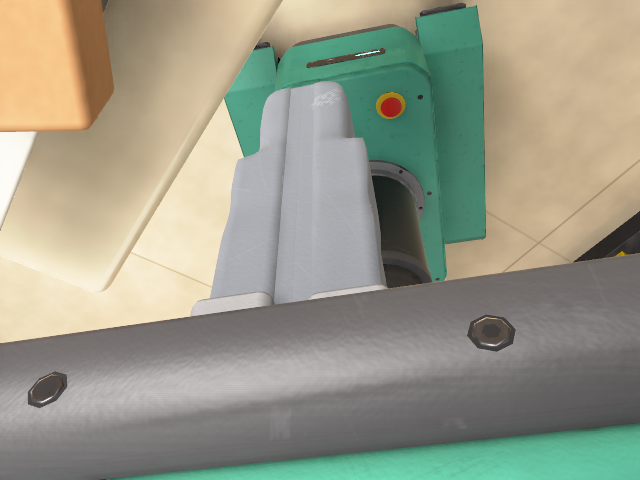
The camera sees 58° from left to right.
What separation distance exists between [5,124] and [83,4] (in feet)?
0.156

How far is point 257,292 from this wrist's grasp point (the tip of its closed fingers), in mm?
76

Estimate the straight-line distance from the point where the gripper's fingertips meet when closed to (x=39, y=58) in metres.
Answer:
0.096

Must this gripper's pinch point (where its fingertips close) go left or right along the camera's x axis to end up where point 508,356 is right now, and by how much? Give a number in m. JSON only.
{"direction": "right", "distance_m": 0.021}

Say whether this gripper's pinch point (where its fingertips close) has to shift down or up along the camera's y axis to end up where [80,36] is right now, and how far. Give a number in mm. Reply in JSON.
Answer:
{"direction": "up", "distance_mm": 35}

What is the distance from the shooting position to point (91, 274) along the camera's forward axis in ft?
1.290

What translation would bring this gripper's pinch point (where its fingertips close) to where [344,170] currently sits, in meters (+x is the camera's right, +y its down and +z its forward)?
(0.007, 0.018, -0.039)

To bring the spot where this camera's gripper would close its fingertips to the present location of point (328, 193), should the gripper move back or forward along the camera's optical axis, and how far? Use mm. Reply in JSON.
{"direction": "back", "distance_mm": 44}

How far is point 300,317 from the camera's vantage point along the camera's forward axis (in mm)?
67

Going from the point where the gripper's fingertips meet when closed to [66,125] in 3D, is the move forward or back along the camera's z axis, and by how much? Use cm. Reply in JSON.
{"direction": "forward", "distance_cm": 4.4}

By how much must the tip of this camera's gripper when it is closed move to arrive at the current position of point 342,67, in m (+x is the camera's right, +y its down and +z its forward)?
(0.038, -0.245, 0.769)

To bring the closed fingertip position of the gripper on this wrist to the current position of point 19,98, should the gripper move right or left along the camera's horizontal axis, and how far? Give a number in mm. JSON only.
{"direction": "left", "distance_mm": 96}

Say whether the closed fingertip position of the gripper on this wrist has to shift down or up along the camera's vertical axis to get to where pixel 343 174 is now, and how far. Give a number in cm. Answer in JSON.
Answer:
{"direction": "down", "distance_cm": 1.9}

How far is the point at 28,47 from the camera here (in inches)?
7.09

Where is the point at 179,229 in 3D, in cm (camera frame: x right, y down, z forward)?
(-34.6, -2.6, 141.3)

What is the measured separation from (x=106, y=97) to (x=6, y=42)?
0.044 metres

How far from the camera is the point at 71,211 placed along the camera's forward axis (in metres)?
0.357

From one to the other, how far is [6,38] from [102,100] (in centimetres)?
4.0

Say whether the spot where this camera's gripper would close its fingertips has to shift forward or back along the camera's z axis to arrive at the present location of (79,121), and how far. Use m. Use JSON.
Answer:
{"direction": "forward", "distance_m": 0.044}

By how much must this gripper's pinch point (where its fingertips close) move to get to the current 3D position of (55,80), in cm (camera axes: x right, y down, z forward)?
(-8.3, -2.0, 3.7)
